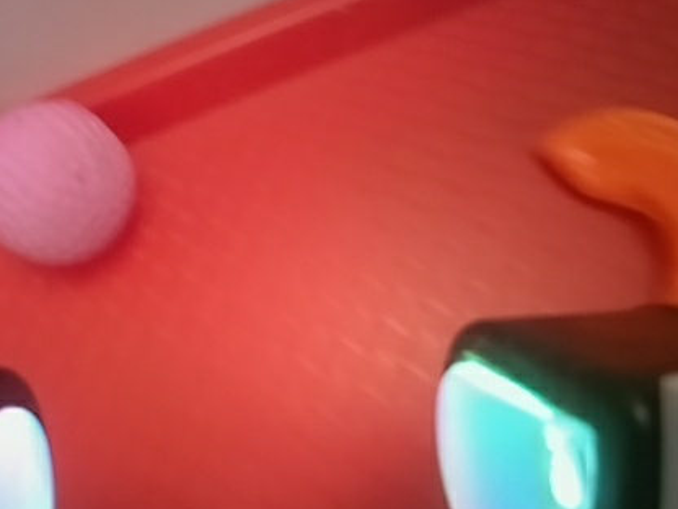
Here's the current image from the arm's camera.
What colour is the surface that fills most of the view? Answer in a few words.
Bright red
Can you tell me whether point [346, 493] or point [510, 167] is closer to the camera?
point [346, 493]
closest to cam between point [385, 115] and the ball located at [54, 180]?
ball located at [54, 180]
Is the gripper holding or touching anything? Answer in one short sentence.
No, the gripper doesn't appear to be holding anything.
What's the depth to point [401, 154] in centimeters?
15.2
How far from the camera would you say point [167, 160] is in centimeters?
15.2
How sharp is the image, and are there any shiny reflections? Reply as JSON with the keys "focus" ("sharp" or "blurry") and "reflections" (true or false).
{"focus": "blurry", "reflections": true}
